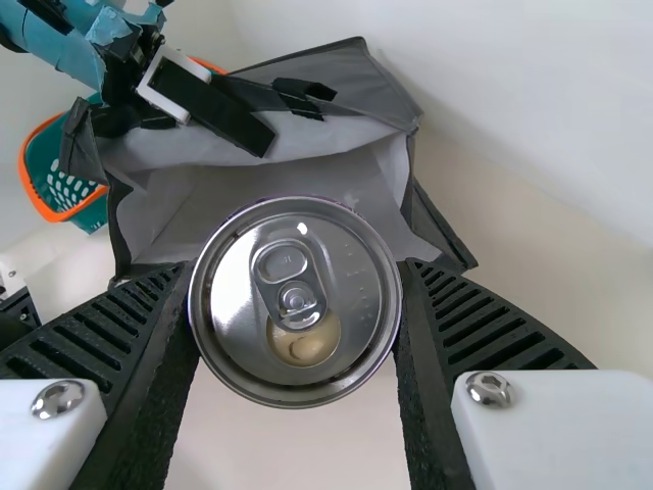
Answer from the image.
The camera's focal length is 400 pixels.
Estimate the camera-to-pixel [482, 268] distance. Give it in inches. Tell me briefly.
Pixel [482, 268] sits about 18.4 inches away.

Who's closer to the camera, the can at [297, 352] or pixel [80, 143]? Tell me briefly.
The can at [297, 352], by the look of it.

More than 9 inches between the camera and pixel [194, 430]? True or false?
true

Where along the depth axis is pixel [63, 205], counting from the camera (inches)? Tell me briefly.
25.4 inches or so.

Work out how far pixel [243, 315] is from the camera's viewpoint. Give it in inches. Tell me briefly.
That's 4.0 inches.

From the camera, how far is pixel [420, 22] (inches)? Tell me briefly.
19.4 inches.

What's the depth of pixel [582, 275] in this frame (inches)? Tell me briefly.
Estimated at 17.4 inches.

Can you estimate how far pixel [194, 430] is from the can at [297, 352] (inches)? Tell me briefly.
Close to 15.0 inches.

